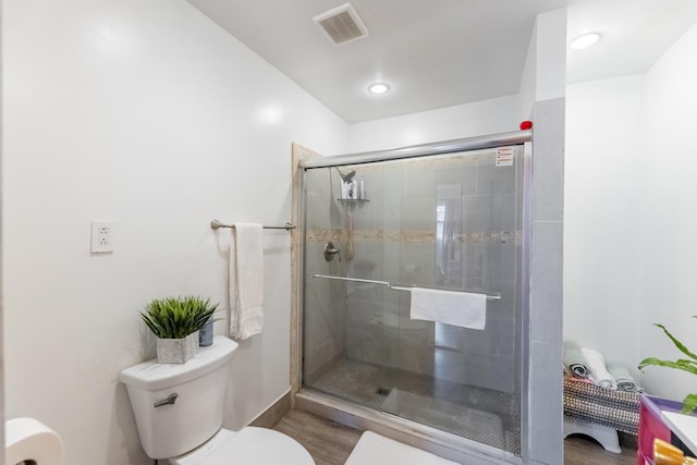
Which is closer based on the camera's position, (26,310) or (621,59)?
(26,310)

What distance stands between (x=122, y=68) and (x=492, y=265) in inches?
84.1

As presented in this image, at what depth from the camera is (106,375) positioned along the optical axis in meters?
1.20

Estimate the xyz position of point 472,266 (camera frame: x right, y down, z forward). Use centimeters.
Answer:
(81, 22, 206)

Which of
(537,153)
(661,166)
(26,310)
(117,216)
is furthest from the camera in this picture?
(661,166)

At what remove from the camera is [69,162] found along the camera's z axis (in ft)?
3.62

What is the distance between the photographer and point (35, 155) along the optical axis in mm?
1031

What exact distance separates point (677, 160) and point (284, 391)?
271 cm

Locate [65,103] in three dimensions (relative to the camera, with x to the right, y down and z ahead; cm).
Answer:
(-99, -45, 110)

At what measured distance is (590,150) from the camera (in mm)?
2191

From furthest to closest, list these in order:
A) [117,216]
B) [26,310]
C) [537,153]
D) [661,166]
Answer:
[661,166] > [537,153] > [117,216] > [26,310]

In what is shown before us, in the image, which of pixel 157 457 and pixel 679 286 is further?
pixel 679 286

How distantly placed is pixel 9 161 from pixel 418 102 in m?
2.41

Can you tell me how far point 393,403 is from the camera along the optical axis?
206 cm

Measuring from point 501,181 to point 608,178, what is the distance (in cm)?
91

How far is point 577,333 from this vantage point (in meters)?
2.21

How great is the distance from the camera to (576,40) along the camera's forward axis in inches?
68.8

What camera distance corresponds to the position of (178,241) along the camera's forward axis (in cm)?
144

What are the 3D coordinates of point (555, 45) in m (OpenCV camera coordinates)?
(1.00, -0.90, 1.51)

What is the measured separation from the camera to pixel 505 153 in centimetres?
170

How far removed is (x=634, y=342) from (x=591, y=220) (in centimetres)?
84

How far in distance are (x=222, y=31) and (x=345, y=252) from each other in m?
1.58
